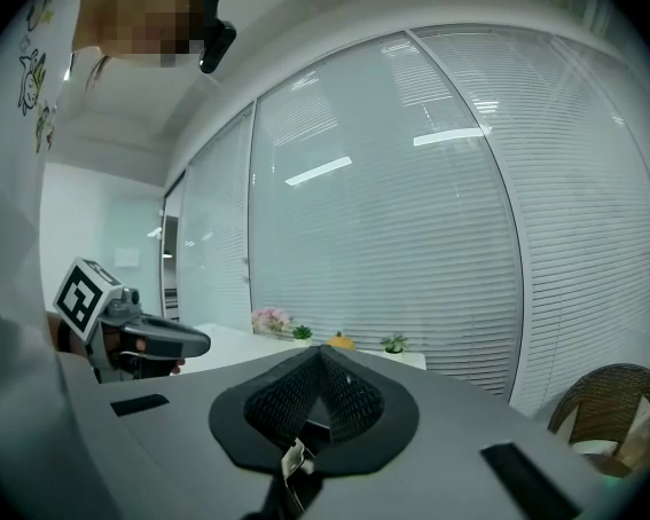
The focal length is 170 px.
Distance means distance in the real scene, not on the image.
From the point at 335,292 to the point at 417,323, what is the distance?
0.277m

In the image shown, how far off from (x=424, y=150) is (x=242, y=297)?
0.976 metres

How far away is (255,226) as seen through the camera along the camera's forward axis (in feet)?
2.618

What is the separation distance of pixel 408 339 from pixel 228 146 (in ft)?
5.077

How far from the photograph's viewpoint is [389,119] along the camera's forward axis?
1.662ft

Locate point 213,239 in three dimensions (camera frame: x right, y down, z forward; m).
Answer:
(-0.712, -0.130, 0.985)

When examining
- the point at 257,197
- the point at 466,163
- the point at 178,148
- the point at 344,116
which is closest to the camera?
the point at 466,163

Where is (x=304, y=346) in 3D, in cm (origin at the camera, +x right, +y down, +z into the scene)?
(-6.8, 29.5, 55.0)

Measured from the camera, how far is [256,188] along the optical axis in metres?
0.818

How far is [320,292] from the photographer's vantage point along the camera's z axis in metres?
0.612

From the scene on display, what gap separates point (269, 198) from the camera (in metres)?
0.763

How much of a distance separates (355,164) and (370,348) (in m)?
0.627

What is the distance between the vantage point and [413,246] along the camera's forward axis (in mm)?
471

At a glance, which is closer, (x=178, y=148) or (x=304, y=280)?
(x=304, y=280)

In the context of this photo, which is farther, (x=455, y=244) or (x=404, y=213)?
(x=404, y=213)

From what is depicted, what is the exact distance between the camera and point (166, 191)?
1682 mm

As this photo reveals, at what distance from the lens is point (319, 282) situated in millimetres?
615

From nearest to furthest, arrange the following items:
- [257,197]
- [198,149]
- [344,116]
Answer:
[344,116] → [257,197] → [198,149]

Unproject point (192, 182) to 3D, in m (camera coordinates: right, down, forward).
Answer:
(-1.244, -0.734, 1.293)

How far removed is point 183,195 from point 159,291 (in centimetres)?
129.6

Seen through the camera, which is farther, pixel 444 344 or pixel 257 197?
pixel 257 197

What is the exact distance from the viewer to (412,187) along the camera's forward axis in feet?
1.560

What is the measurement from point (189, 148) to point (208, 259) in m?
1.480
